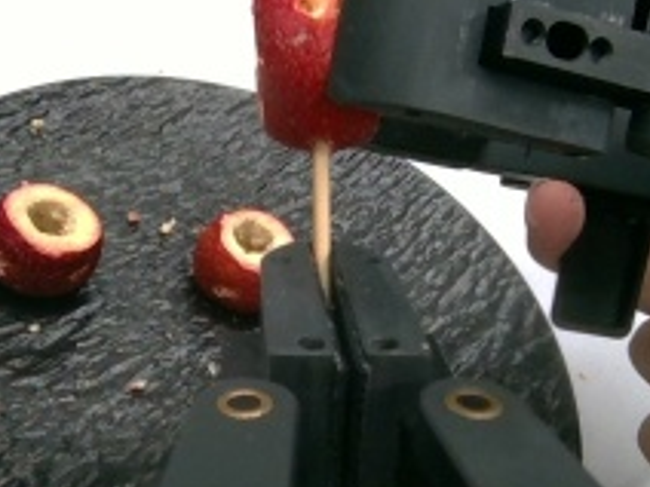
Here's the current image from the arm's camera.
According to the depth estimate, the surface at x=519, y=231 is 29.9 centimeters from the camera.
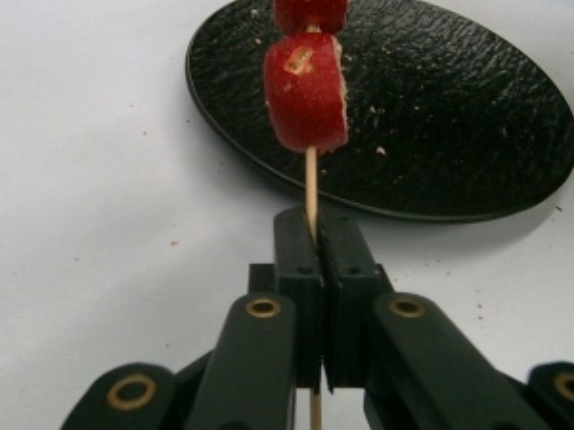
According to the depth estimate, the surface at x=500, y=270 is 18.2 centimeters from the camera.
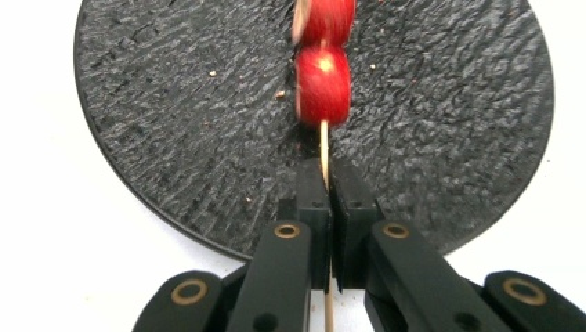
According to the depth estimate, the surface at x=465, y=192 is 11.7 centimeters from the camera.
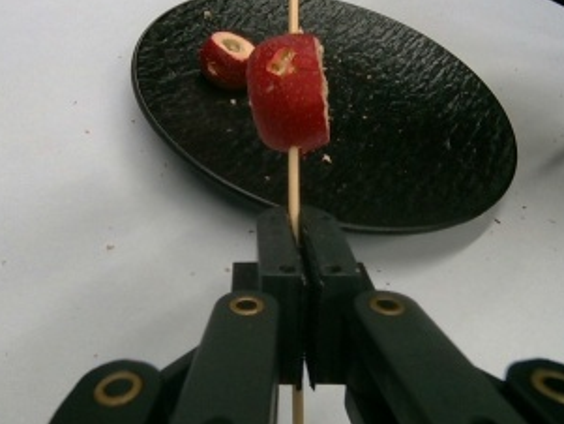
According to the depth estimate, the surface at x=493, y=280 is 18.9 centimeters from the camera.
